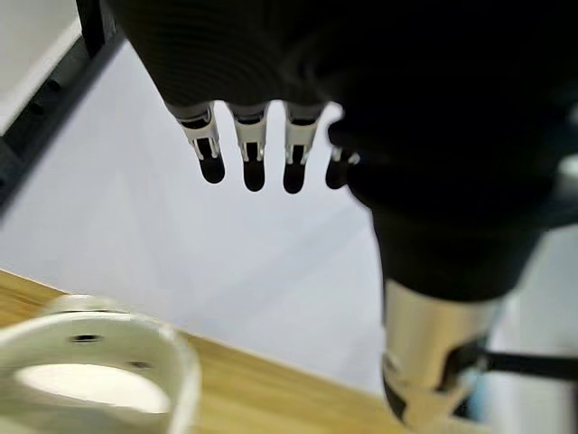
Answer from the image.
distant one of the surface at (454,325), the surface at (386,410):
the surface at (386,410)
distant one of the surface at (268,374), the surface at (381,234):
the surface at (268,374)
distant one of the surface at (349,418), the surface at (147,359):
the surface at (349,418)
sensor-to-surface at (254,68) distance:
0.068 metres
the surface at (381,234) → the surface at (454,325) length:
0.027 metres
